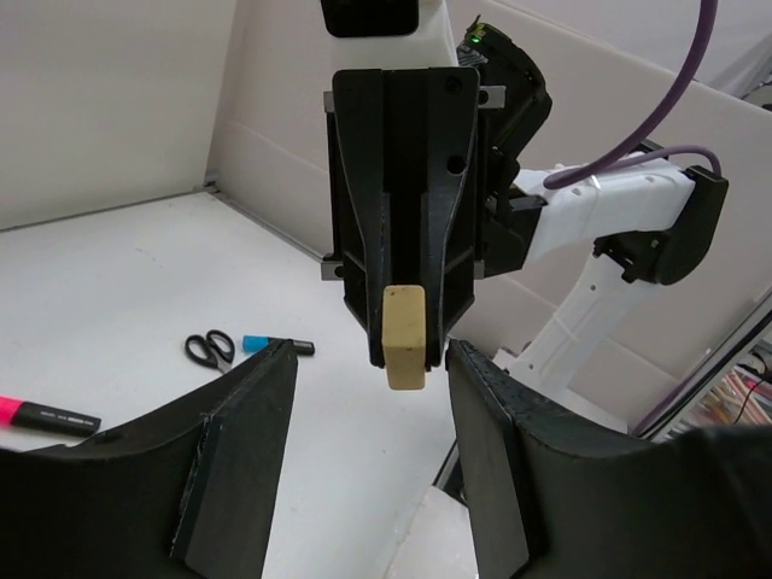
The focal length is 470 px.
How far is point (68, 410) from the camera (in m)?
0.480
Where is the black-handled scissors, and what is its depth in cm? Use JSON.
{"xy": [212, 352], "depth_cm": 63.2}
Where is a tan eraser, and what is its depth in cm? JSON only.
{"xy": [403, 338], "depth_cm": 14.0}
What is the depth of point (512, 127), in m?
0.278
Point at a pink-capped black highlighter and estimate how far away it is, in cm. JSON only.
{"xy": [17, 413], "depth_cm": 45.6}
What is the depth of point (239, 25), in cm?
87.9
